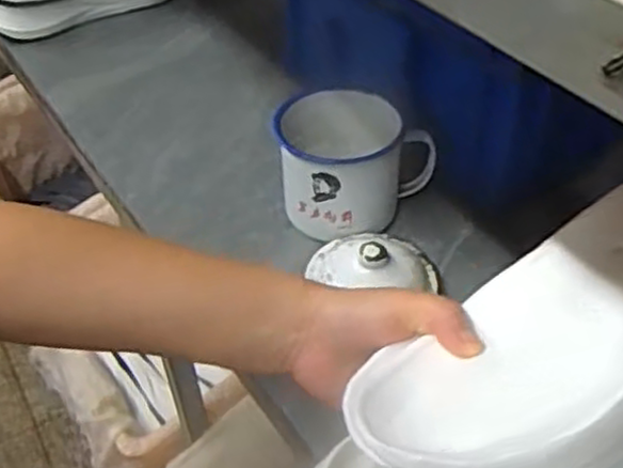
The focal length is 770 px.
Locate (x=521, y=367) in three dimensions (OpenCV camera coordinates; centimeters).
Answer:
(10.0, 6.4, 36.7)

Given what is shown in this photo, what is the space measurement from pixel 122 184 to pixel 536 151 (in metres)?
0.379

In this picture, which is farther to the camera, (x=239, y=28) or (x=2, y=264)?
(x=239, y=28)

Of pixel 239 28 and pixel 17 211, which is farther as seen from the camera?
pixel 239 28

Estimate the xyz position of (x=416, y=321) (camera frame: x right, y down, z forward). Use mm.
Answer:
(57, 47, 413)

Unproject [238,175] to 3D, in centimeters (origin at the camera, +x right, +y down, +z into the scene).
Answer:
(-6.9, -5.5, 72.6)

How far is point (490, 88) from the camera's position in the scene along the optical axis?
2.002ft

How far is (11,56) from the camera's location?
3.013ft

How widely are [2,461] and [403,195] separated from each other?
1.288 meters

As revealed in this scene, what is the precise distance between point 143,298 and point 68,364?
80.9 centimetres

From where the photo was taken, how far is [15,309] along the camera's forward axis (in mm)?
403

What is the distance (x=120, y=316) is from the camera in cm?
41.8

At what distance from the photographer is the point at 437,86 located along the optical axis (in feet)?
2.082

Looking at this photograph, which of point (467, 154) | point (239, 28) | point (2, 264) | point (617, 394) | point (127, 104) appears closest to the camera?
point (617, 394)

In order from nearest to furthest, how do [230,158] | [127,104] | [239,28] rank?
1. [230,158]
2. [127,104]
3. [239,28]

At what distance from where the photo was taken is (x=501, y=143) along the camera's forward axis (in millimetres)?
633

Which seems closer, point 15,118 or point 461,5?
point 461,5

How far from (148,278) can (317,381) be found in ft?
0.372

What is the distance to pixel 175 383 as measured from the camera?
104.0 centimetres

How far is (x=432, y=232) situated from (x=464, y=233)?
0.090 feet

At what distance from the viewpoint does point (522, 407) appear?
34.4 cm

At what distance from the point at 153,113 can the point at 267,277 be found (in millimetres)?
419

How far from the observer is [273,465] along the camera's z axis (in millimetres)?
895
